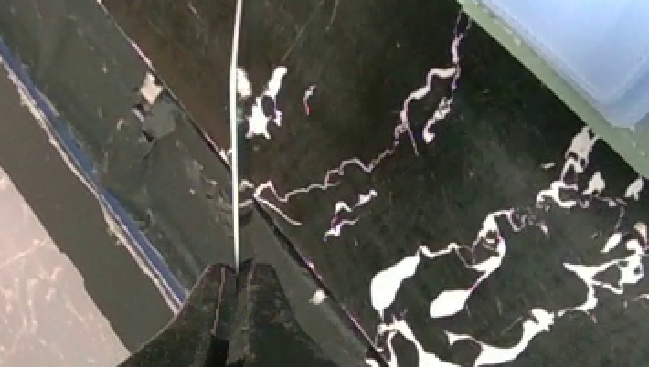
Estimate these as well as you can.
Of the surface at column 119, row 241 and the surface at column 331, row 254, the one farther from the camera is the surface at column 119, row 241.
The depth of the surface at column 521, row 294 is 20.5 centimetres.
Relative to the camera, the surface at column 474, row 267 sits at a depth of 21.1 centimetres.
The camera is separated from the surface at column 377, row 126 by 21.5 centimetres.
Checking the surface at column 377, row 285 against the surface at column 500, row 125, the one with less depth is the surface at column 500, row 125.
